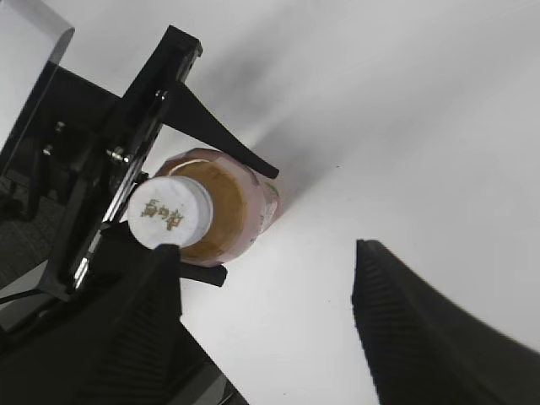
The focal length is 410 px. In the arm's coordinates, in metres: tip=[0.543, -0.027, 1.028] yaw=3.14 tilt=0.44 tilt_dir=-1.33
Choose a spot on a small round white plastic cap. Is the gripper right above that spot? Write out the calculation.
Small round white plastic cap: at (170, 213)
Spot straight below the gripper: (295, 214)
Offset right in the image ≈ -0.044 m
Offset up in the image ≈ 0.015 m
Image right, in the arm's axes = (cos(yaw), sin(yaw)) = (cos(3.14), sin(3.14)) = (-1.000, 0.002)
Image up, in the arm's axes = (-sin(yaw), cos(yaw)) = (-0.002, -1.000)
Move = offset right * image right + offset up * image up = -0.044 * (-1.000, 0.002) + 0.015 * (-0.002, -1.000) = (0.044, -0.015) m
New position = tip + move = (0.543, -0.027) + (0.044, -0.015) = (0.587, -0.042) m
Distance to move = sqrt(0.044^2 + (-0.015)^2) = 0.046 m
Lined up (within 0.02 m)? 0.046 >= 0.02, so no
